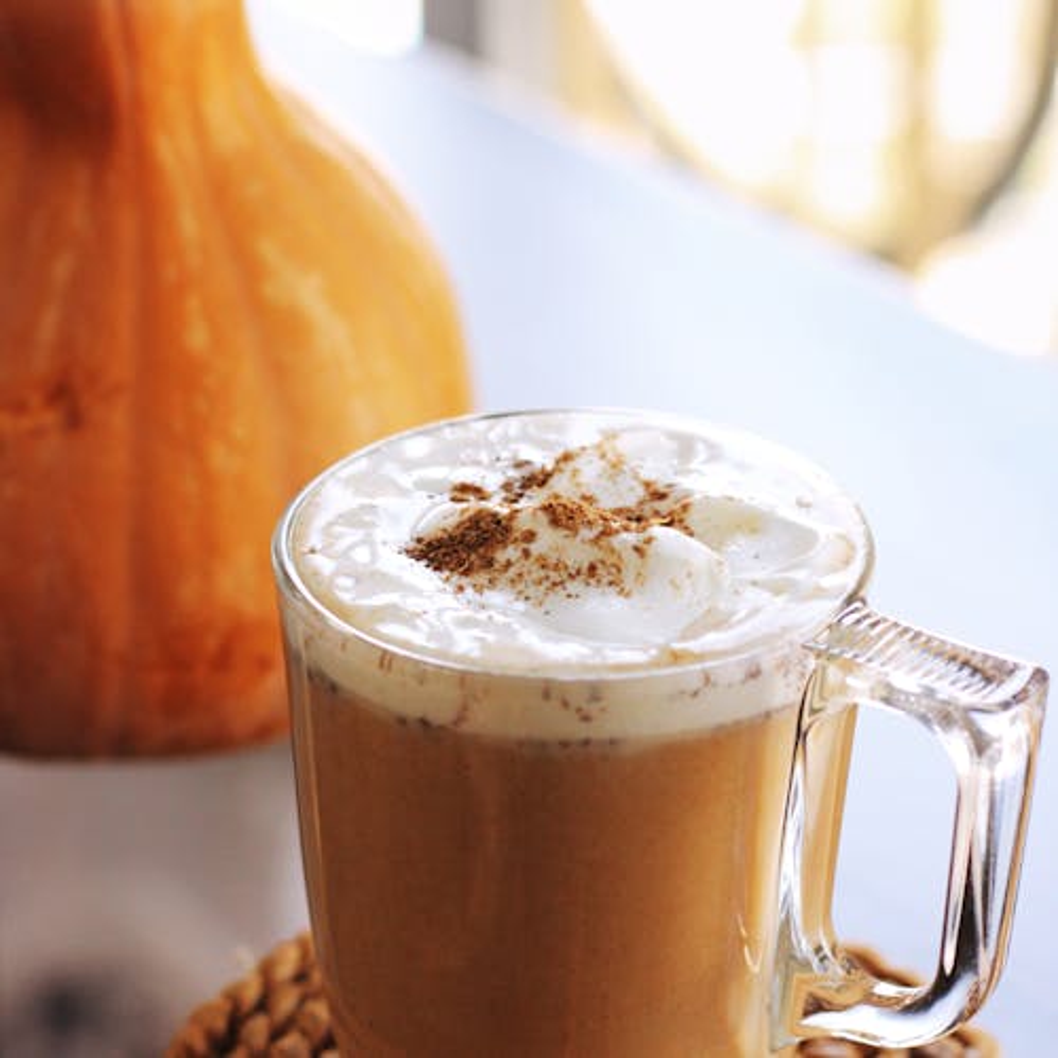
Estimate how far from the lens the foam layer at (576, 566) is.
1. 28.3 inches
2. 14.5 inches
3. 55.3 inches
2.

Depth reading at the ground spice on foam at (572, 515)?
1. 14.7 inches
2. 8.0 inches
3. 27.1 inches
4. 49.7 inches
1.

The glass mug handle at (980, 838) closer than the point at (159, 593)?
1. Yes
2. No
1.

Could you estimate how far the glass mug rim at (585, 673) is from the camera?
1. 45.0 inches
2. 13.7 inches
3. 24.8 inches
2.

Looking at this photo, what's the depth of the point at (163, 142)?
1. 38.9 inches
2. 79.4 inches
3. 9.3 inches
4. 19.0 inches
4.

